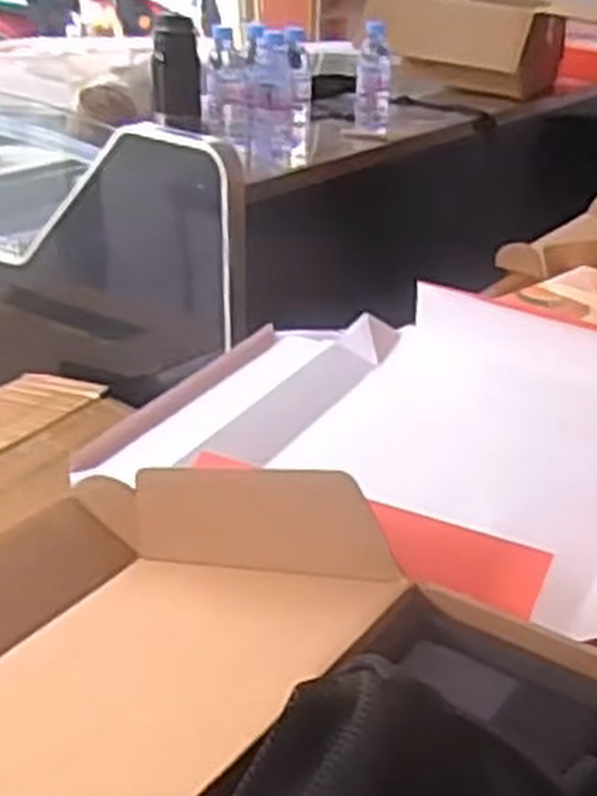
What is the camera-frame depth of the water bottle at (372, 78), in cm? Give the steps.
Opposite edges: (375, 20), (370, 135)
Real span parallel to the image plane ≈ 21.2 cm
Apparent span = sqrt((375 - 370)^2 + (135 - 20)^2) = 115 px
Focal length ≈ 1020 px
Distance = focal length * real span / apparent span = 1020 * 21.2 / 115 = 188.0 cm
